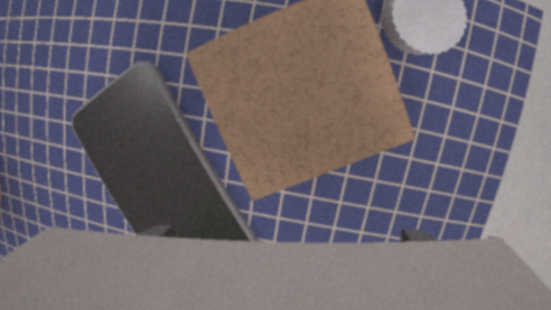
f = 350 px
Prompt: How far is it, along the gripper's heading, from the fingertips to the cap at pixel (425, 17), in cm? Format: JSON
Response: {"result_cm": 4.7}

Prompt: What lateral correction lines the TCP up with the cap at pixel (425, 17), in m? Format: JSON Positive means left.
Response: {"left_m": -0.063}

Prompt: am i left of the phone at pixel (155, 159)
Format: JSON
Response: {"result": false}

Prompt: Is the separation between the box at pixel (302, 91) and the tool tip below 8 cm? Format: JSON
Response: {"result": true}

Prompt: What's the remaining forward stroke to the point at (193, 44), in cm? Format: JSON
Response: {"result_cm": 7.3}

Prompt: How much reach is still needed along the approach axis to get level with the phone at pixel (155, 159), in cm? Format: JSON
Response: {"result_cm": 6.6}

